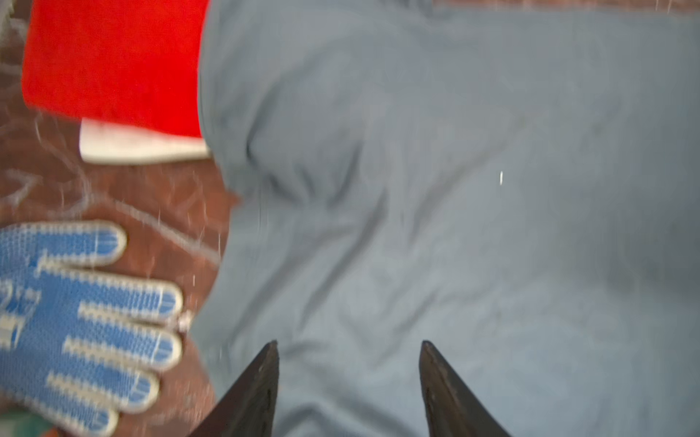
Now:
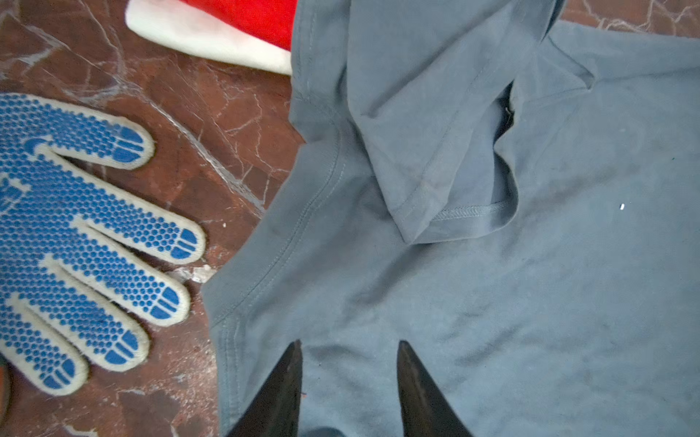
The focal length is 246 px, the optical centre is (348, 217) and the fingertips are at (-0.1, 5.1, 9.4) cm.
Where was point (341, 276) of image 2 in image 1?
[291, 291]
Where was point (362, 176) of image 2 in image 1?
[291, 213]
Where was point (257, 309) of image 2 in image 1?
[233, 333]
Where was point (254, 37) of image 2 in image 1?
[179, 135]
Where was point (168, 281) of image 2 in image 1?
[161, 331]
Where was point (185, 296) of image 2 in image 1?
[177, 339]
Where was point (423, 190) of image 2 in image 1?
[341, 211]
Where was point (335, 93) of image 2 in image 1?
[249, 160]
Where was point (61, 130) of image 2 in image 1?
[53, 242]
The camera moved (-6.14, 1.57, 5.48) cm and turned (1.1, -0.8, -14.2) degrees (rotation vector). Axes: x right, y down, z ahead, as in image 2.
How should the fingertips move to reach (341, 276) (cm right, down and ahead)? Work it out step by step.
Match in image 1: (291, 291)
Lens distortion: small
With the camera's turn undone = (291, 291) rotated by (-1.1, 0.8, 14.2) degrees = (277, 280)
Disparity in x = 277 − 341 = -64 px
Pixels from centre = 277 − 348 = -71 px
Depth = (focal length × move right − pixels from centre × move ahead) ÷ disparity = (246 × (-6.14) − (-71) × 5.48) ÷ (-64) = (-1510.44 − (-389.08)) ÷ (-64) = -1121.36 ÷ (-64) = 17.5 cm
Right of the camera ≈ -0.5 cm
Down from the camera ≈ 3.9 cm
Offset = (right, down, depth) − fingertips = (-0.5, 3.9, 17.5) − (-0.1, 5.1, 9.4) = (-0.4, -1.2, 8.1) cm
Is that point where the fingertips would close? no
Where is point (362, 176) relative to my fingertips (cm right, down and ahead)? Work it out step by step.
Match in image 1: (291, 213)
Lens distortion: small
With the camera's turn undone = (291, 213) rotated by (-1.1, 0.8, 14.2) degrees = (297, 204)
Disparity in x = 297 − 362 = -65 px
Pixels from centre = 297 − 348 = -51 px
Depth = (focal length × move right − pixels from centre × move ahead) ÷ disparity = (246 × (-6.14) − (-51) × 5.48) ÷ (-65) = (-1510.44 − (-279.48)) ÷ (-65) = -1230.96 ÷ (-65) = 18.9 cm
Right of the camera ≈ 1.1 cm
Down from the camera ≈ -2.9 cm
Offset = (right, down, depth) − fingertips = (1.1, -2.9, 18.9) − (-0.1, 5.1, 9.4) = (1.2, -8.0, 9.5) cm
Is that point where the fingertips would close? no
